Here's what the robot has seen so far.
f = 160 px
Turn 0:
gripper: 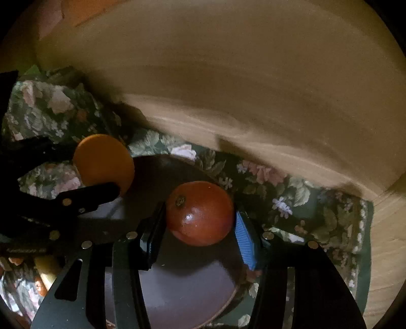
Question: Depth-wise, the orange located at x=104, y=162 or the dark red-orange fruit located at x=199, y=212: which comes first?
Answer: the dark red-orange fruit

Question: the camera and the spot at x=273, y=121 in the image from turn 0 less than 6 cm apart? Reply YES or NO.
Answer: NO

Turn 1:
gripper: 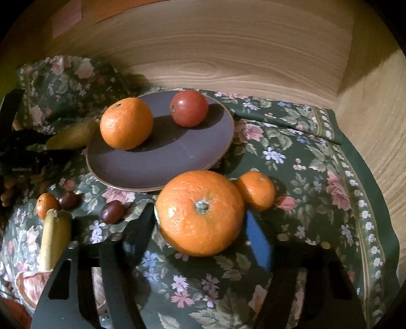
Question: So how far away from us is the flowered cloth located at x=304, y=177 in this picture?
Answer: 15.4 cm

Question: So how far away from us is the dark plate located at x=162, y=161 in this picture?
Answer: 16.6 cm

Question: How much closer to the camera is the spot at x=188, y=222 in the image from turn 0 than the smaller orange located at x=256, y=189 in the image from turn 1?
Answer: 2.5 cm

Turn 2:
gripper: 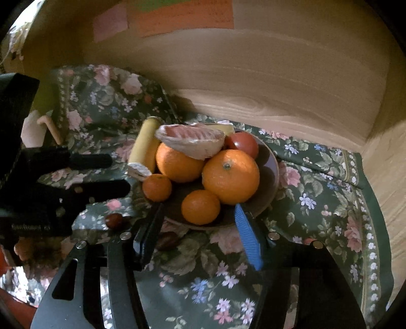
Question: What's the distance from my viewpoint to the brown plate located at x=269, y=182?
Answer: 18.6 cm

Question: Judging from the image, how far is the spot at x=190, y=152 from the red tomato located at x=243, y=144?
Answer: 8.0 cm

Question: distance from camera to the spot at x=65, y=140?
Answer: 29.0 cm

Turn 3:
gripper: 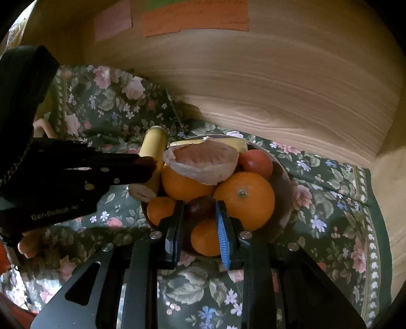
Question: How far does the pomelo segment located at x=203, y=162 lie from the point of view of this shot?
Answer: 12.3 cm

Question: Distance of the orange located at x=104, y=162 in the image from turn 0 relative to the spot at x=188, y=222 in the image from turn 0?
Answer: 8.4 cm

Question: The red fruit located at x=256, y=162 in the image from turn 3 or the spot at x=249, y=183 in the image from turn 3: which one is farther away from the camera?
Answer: the red fruit located at x=256, y=162 in the image from turn 3

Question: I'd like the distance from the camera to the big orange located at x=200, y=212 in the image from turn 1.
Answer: 8.8 cm

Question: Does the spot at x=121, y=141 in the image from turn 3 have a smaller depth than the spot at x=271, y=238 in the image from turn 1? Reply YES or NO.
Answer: NO

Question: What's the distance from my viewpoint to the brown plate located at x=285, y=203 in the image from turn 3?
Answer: 16.5 cm

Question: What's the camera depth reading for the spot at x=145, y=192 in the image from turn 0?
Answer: 16.4 cm

